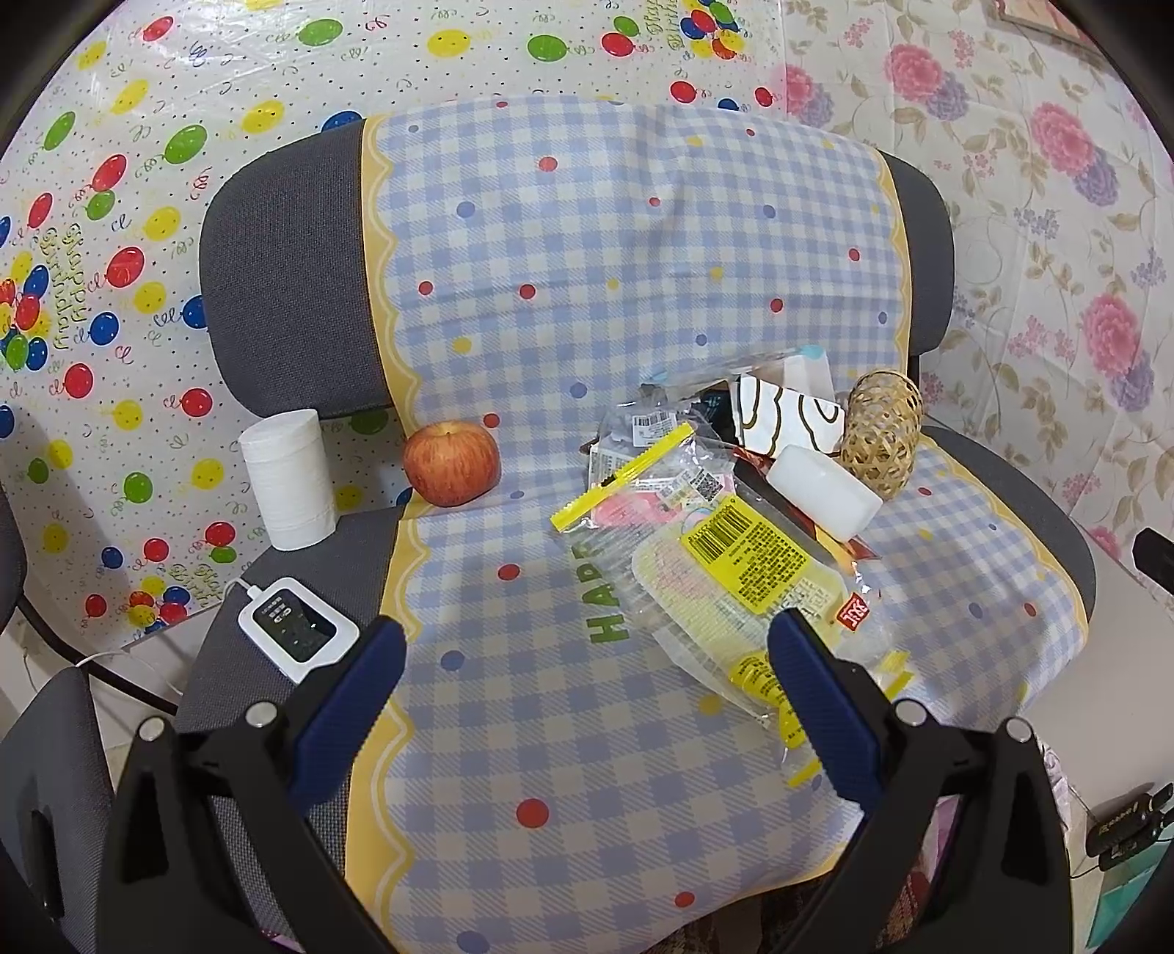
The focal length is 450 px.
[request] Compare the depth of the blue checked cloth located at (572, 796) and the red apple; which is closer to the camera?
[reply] The blue checked cloth is nearer the lens.
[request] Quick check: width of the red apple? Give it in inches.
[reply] Close to 3.0 inches.
